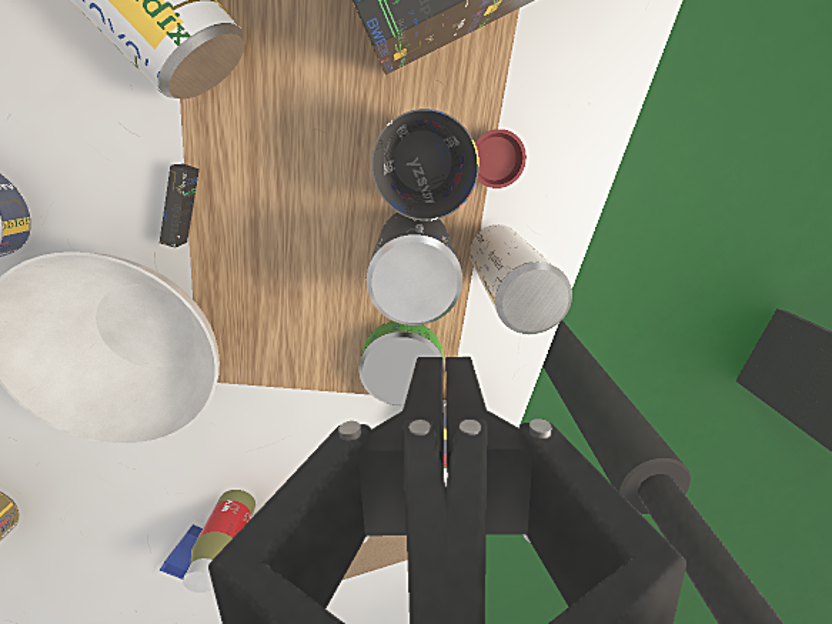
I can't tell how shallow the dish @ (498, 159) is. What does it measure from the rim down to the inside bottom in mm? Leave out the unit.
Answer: 12
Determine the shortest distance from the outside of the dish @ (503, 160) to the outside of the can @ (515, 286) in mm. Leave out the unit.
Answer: 35
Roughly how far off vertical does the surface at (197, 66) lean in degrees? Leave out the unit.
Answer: 0
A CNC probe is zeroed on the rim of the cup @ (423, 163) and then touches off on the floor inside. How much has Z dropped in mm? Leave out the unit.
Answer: 87
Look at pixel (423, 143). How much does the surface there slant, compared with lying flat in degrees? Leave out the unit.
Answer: 0
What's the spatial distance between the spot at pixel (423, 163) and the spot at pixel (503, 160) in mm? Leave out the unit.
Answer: 73
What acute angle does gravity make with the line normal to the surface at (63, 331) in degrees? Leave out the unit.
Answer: 45
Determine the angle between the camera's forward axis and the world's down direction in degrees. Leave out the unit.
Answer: 24
